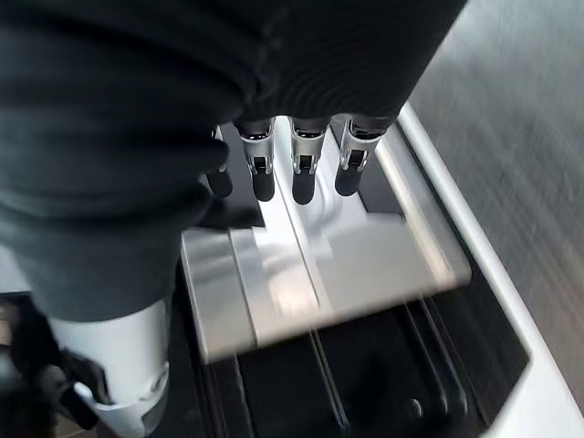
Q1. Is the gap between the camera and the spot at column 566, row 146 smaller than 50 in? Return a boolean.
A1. true

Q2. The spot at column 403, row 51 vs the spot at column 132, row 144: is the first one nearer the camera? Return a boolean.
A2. false

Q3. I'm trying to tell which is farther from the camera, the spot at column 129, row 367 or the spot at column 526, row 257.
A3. Between the spot at column 129, row 367 and the spot at column 526, row 257, the object deeper in the scene is the spot at column 526, row 257.

